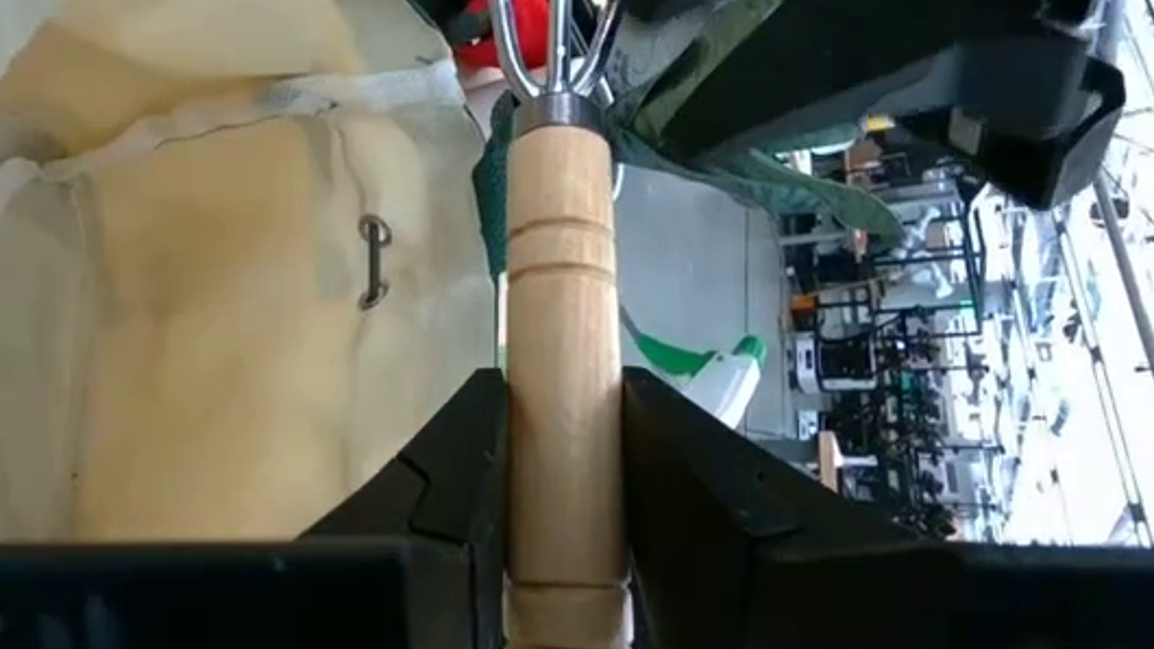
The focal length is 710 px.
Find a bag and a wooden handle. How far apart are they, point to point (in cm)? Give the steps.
Bag: at (123, 83), depth ≈ 18.6 cm
Wooden handle: at (567, 552), depth ≈ 8.7 cm
Gap across the image ≈ 13.6 cm
Depth gap = 18.6 - 8.7 = 9.9 cm
Distance = sqrt(gap across the image^2 + depth gap^2) = sqrt(13.6^2 + 9.9^2) = 16.8 cm
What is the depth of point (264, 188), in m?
0.19
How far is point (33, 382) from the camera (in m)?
0.21
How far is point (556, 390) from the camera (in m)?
0.10
